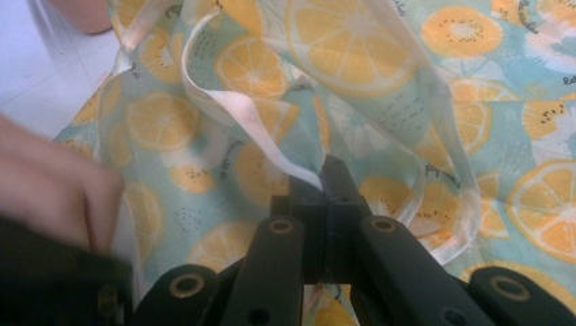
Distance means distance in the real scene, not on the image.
(1) How far do you reckon the point at <242, 63> is from the point at <443, 31>?
Solution: 13.5 centimetres
(2) The point at <129, 163> — depth?
Solution: 16.3 centimetres
(3) Quick check: how far is the point at <351, 110> from the point at <97, 84>?
Solution: 21.4 centimetres
(4) If you measured from the camera, how much farther would the point at <108, 31> be than the point at <351, 110>?
Solution: 11.9 centimetres
(5) Depth comparison between the point at <443, 31> and the point at <67, 122>: which is farther?
Solution: the point at <67, 122>
(6) How far back from the lens is the point at <97, 84>?
Solution: 24.3 centimetres
(7) the depth at the point at <242, 63>?
Solution: 17.0 centimetres
